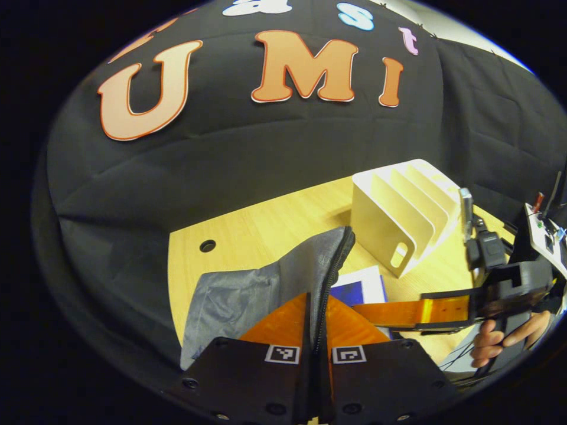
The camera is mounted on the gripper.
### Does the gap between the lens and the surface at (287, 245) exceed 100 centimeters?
No

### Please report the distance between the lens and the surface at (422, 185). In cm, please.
About 49.0 centimeters

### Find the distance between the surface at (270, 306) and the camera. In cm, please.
About 32.6 centimeters

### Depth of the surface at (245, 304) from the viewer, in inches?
About 13.1 inches

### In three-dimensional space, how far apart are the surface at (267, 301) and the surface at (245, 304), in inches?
About 1.8 inches

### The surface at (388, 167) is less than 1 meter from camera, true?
Yes

